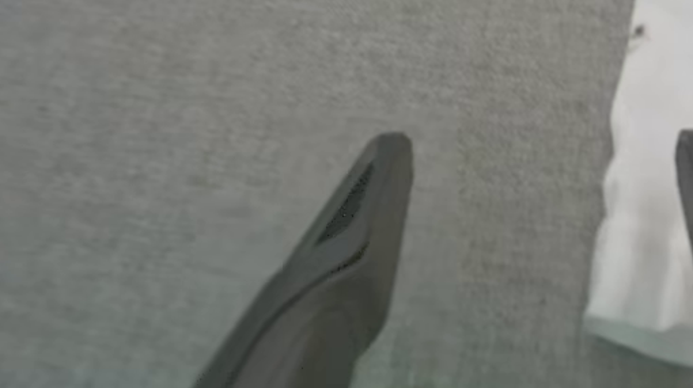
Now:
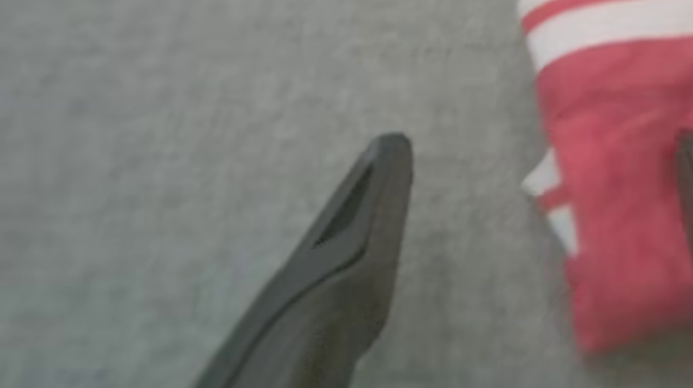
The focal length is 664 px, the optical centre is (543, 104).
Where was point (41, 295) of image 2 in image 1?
out of view
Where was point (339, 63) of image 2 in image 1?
out of view
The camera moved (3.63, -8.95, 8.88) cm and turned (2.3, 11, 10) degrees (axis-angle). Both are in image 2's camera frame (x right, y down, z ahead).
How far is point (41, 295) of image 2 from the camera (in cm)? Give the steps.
In image 1: out of view, so can't triangulate
Estimated depth ~ 9.5 cm
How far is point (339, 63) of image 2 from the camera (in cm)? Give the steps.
In image 1: out of view, so can't triangulate
Estimated depth ~ 13.2 cm
